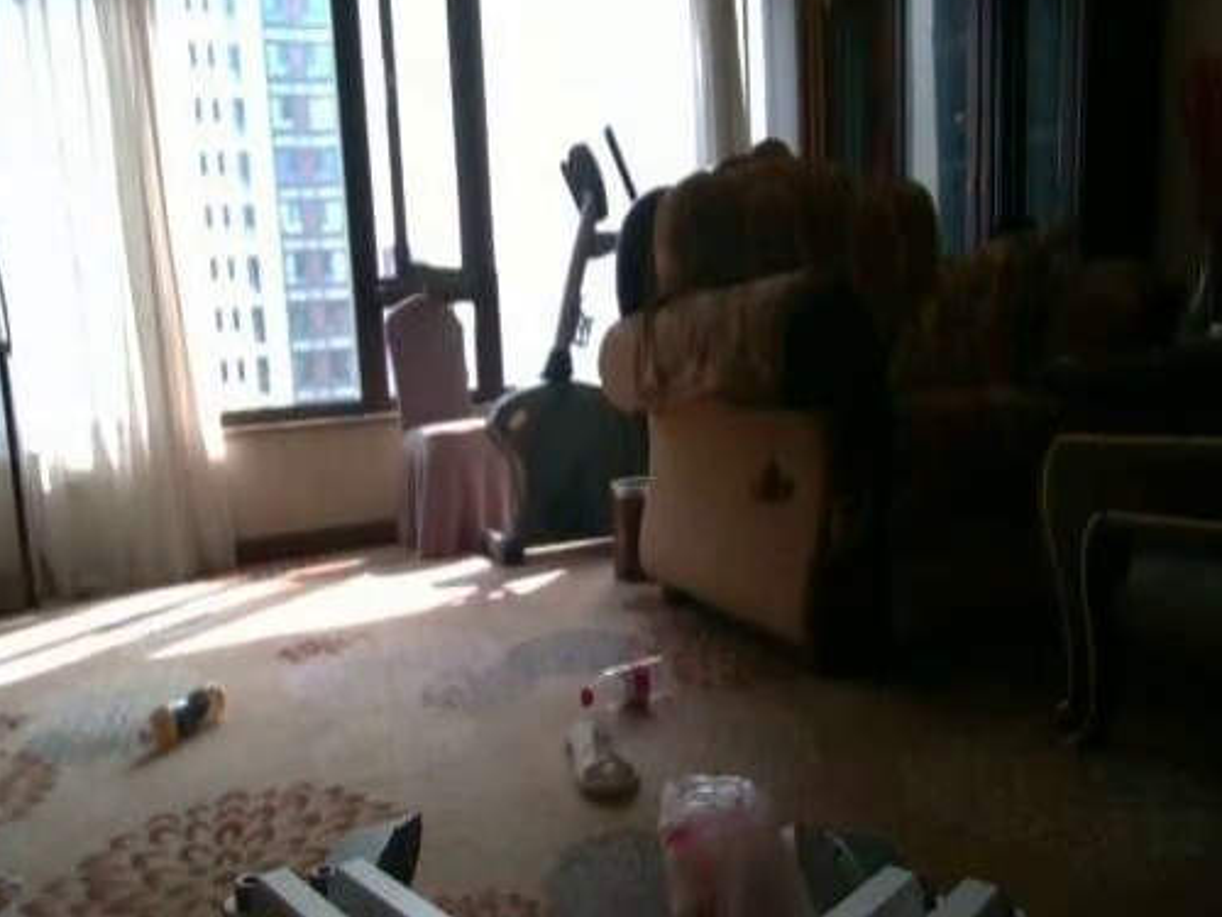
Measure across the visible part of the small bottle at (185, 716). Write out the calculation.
Actual size ≈ 17.3 cm
Edges: (149, 735), (223, 698)
Apparent size = √((223 - 149)² + (735 - 698)²) = 83 px
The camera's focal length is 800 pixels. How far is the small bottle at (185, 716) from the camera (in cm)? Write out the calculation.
Depth = focal length × actual size / apparent size = 800 × 17.3 / 83 = 166.7 cm
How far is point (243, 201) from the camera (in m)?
3.68
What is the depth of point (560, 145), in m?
4.18
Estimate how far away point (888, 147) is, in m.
4.20
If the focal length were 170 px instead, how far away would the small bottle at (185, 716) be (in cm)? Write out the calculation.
Depth = focal length × actual size / apparent size = 170 × 17.3 / 83 = 35.4 cm
